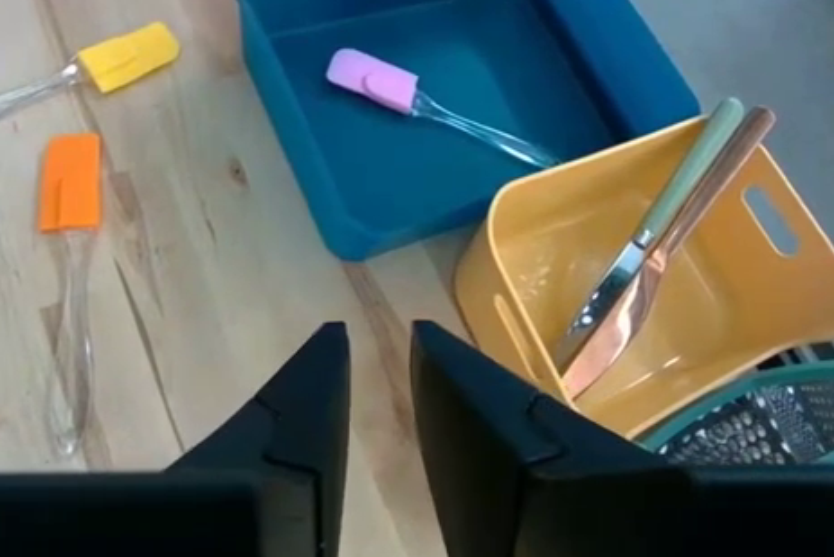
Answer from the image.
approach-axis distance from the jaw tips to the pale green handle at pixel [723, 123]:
24.7 centimetres
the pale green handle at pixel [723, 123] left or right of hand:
right
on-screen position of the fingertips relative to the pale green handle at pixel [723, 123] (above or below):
below
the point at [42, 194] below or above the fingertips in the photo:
above
